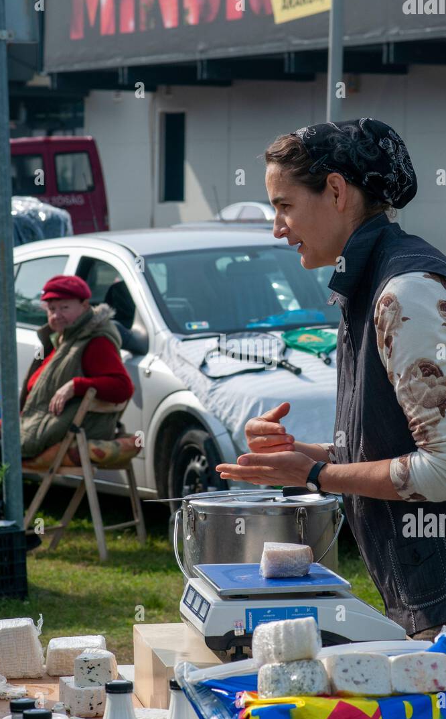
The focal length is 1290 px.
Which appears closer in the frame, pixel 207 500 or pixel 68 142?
pixel 207 500

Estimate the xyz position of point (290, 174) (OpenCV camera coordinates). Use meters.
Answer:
(0.14, -0.38, 2.66)

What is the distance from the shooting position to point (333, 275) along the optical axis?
8.92ft

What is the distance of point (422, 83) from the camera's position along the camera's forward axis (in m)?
24.1

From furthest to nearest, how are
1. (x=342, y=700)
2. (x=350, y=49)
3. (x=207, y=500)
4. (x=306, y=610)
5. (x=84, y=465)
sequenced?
(x=350, y=49)
(x=84, y=465)
(x=207, y=500)
(x=306, y=610)
(x=342, y=700)

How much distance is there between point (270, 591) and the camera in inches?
100

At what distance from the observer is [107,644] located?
5766 mm

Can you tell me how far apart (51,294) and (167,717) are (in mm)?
5382

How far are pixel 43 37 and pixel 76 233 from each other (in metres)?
9.24

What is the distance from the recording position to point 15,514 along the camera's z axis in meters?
6.43

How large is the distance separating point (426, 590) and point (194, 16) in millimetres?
24051

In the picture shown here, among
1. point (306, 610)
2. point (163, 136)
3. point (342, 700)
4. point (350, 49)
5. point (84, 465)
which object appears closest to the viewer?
point (342, 700)

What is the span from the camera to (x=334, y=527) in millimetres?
3171

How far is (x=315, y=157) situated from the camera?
8.61 ft

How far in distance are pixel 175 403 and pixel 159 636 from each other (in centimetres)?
448

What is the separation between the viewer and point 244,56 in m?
24.4

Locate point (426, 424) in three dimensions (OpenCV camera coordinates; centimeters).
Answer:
(38, 12, 243)

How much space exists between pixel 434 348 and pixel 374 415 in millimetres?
250

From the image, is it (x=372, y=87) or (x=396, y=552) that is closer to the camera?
(x=396, y=552)

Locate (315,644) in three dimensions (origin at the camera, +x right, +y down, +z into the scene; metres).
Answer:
(0.15, 0.47, 2.13)

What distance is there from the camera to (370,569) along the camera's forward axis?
273 cm

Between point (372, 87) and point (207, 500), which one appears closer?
point (207, 500)

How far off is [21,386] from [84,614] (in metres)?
2.37
